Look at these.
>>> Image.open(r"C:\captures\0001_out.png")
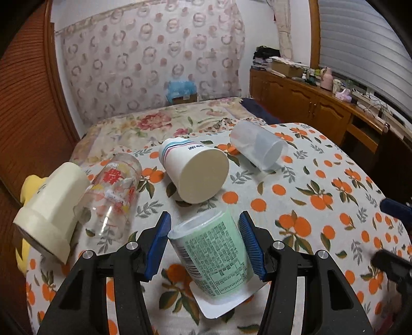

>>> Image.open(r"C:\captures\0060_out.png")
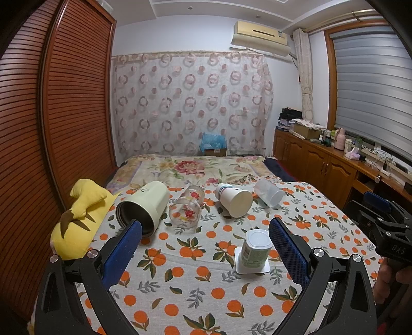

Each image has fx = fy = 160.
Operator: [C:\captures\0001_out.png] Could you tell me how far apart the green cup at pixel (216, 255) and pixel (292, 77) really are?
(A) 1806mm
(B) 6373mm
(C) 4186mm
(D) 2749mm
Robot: A
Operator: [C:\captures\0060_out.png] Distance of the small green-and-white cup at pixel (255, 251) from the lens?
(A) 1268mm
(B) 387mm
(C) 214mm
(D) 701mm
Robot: C
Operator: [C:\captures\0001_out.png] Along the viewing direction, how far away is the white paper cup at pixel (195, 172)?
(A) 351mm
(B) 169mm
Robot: B
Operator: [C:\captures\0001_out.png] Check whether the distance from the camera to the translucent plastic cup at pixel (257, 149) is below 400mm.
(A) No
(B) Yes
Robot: B
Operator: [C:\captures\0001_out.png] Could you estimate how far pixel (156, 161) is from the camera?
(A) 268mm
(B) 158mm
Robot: A
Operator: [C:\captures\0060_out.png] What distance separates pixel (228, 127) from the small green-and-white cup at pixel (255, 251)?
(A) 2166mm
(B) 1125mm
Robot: A
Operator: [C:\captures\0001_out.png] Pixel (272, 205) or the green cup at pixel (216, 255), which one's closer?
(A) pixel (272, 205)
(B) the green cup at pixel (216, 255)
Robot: B
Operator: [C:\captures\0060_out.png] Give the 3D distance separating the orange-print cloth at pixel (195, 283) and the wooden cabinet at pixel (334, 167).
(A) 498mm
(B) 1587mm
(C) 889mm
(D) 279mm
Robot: B
